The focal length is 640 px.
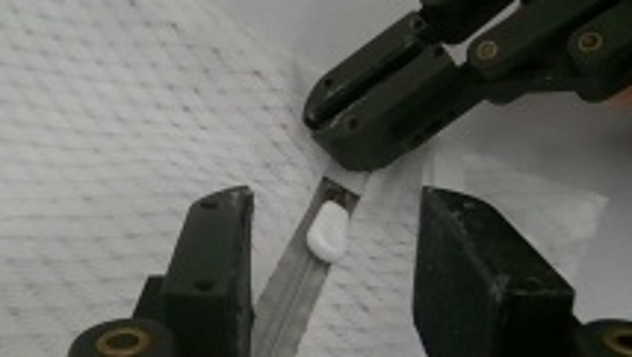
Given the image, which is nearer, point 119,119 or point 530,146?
point 119,119

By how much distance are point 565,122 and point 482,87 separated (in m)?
0.087

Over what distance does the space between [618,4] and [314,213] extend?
0.281 ft

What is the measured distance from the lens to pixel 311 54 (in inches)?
8.20

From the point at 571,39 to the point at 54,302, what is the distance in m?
0.129

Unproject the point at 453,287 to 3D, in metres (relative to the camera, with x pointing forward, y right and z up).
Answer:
(0.093, 0.020, -0.016)

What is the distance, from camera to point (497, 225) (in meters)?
0.096

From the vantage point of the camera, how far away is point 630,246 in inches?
8.46

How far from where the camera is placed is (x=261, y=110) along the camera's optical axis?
185mm

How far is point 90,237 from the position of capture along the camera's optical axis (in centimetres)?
14.8

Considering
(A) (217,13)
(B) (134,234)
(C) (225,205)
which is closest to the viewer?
(C) (225,205)

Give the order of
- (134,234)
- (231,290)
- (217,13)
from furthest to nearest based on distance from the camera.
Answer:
1. (217,13)
2. (134,234)
3. (231,290)

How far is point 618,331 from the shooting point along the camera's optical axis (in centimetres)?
7.6

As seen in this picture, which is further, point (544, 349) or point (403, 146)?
point (403, 146)

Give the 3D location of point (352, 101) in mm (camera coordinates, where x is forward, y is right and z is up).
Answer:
(171, 9, 20)

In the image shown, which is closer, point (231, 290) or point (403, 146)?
point (231, 290)

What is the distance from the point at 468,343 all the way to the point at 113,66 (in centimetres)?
13.0

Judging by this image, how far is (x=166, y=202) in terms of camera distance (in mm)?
160

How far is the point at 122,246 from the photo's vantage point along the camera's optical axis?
0.150m

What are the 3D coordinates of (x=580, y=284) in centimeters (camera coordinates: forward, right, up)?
(19.8, 8.0, -3.3)

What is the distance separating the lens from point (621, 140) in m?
0.241

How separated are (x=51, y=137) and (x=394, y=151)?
89 millimetres

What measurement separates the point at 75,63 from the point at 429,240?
0.116 metres
